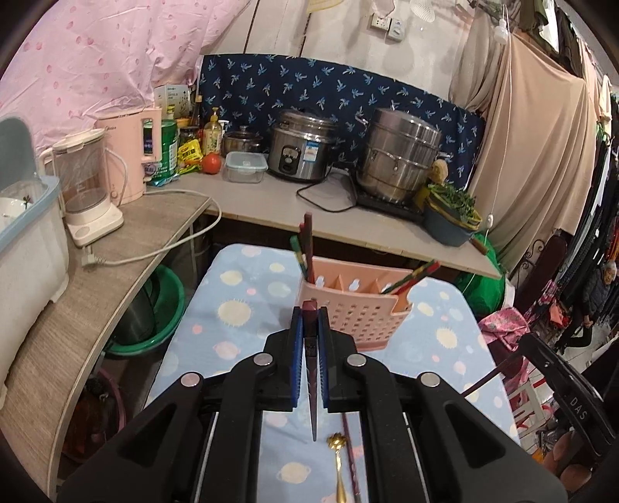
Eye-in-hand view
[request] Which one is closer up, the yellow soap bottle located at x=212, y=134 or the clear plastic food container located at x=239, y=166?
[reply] The clear plastic food container.
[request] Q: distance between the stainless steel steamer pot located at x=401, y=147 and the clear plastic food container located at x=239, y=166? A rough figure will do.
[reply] Somewhere around 54 centimetres.
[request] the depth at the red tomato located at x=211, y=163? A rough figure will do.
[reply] I'd say 77 centimetres.
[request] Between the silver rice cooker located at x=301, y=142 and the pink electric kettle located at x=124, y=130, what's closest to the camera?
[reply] Should be the pink electric kettle.
